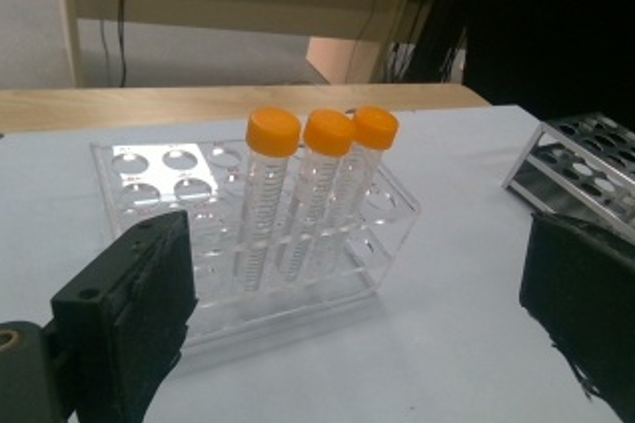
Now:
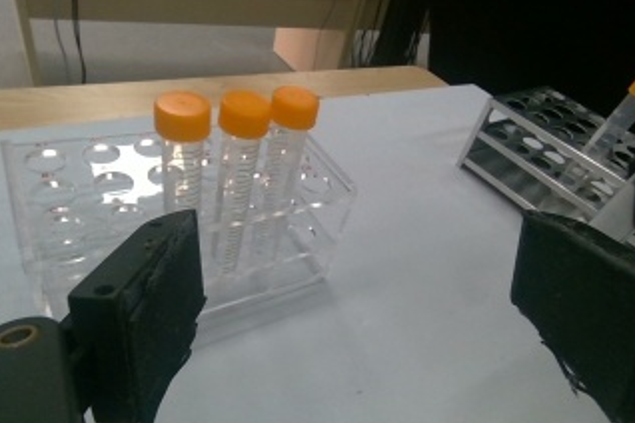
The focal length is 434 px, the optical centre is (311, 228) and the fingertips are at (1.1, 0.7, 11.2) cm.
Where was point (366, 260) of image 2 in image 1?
[416, 277]
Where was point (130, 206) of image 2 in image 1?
[207, 213]
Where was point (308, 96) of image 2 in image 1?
[388, 118]
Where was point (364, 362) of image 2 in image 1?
[416, 377]
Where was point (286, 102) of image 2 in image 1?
[368, 123]
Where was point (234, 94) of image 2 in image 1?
[321, 113]
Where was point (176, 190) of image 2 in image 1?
[257, 201]
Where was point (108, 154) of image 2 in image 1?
[186, 161]
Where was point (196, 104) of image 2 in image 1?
[287, 122]
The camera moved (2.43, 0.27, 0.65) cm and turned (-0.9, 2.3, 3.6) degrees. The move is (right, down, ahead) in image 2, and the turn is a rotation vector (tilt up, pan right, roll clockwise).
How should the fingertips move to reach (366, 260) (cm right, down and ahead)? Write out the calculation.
In image 1: (416, 277)
Lens distortion: small
Corrected for the turn = (416, 277) rotated by (0.9, -2.3, -3.6) degrees = (400, 264)
Parallax in x = 400 - 366 = 34 px
Pixels from centre = 400 - 311 = 89 px
Depth = (focal length * move right - pixels from centre * move ahead) / parallax = (434 * 2.43 - 89 * 0.65) / 34 = (1054.62 - 57.85) / 34 = 996.77 / 34 = 29.3 cm
Right of the camera = (x - centre x) * depth / focal length = (366 - 311) * 29.3 / 434 = 3.7 cm
Down from the camera = (y - centre y) * depth / focal length = (260 - 228) * 29.3 / 434 = 2.2 cm
Offset = (right, down, depth) - fingertips = (3.7, 2.2, 29.3) - (1.1, 0.7, 11.2) = (2.6, 1.5, 18.1) cm
Is that point where the fingertips would close? no
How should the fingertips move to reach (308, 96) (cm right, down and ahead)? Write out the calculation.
In image 1: (388, 118)
Lens distortion: small
Corrected for the turn = (388, 118) rotated by (0.9, -2.3, -3.6) degrees = (363, 107)
Parallax in x = 363 - 308 = 55 px
Pixels from centre = 363 - 311 = 52 px
Depth = (focal length * move right - pixels from centre * move ahead) / parallax = (434 * 2.43 - 52 * 0.65) / 55 = (1054.62 - 33.8) / 55 = 1020.82 / 55 = 18.6 cm
Right of the camera = (x - centre x) * depth / focal length = (308 - 311) * 18.6 / 434 = -0.1 cm
Down from the camera = (y - centre y) * depth / focal length = (96 - 228) * 18.6 / 434 = -5.7 cm
Offset = (right, down, depth) - fingertips = (-0.1, -5.7, 18.6) - (1.1, 0.7, 11.2) = (-1.2, -6.4, 7.4) cm
Is that point where the fingertips would close? no
